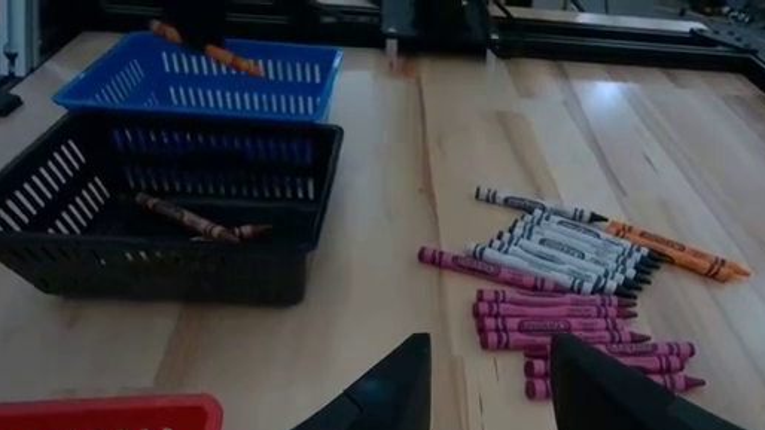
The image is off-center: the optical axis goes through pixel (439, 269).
I need the 3D location of the crayon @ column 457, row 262 in the camera's coordinate frame (x right, y down, z forward). What is it in inches?
[0.3, -0.2, 11.1]

